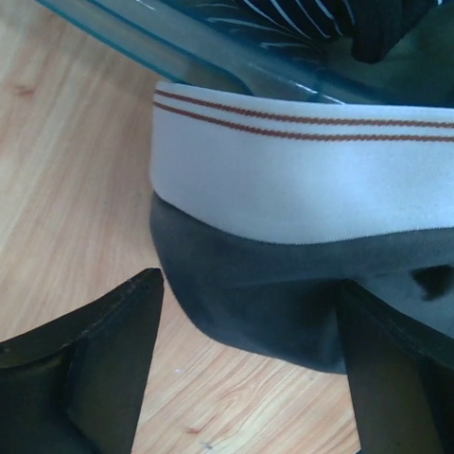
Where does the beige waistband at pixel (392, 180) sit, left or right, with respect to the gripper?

Right.

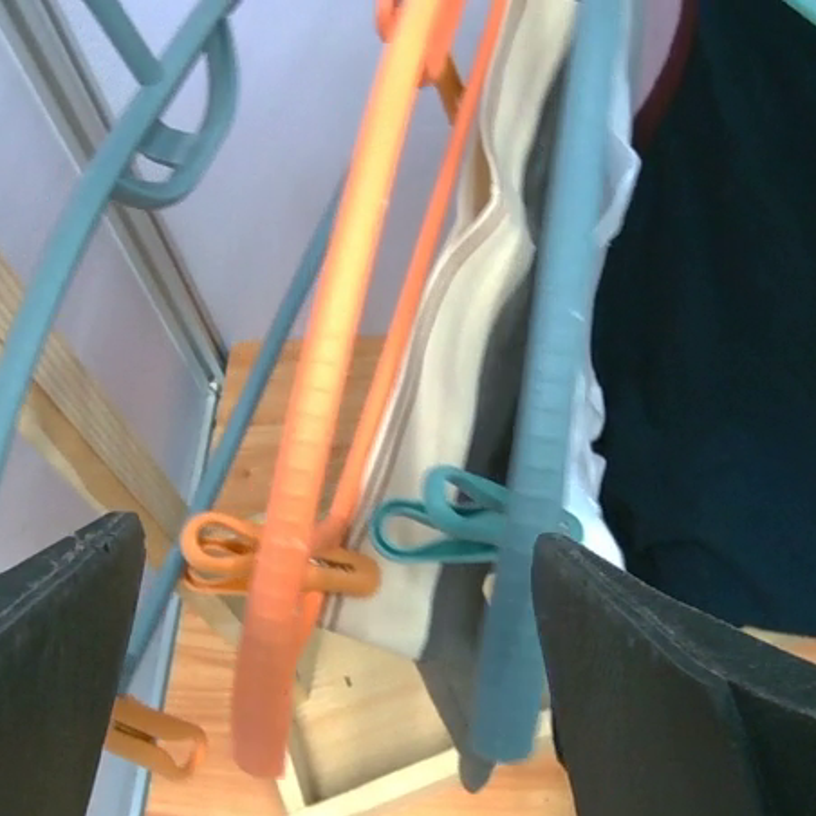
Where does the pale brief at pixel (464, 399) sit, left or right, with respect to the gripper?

Right.

